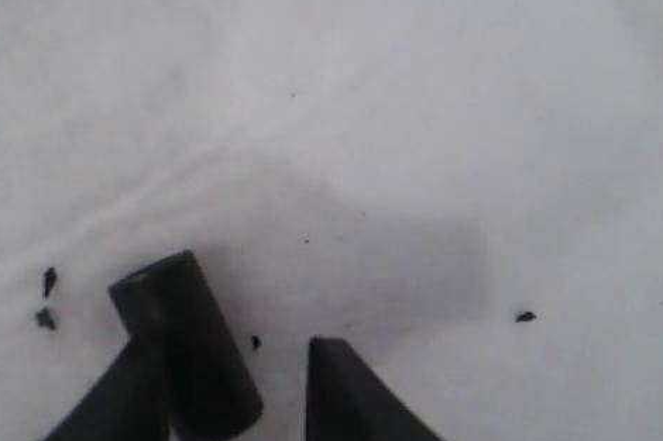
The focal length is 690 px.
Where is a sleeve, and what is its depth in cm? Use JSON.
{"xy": [188, 347], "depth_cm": 12.3}
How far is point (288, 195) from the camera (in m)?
0.147
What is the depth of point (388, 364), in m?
0.150
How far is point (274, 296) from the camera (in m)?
0.145
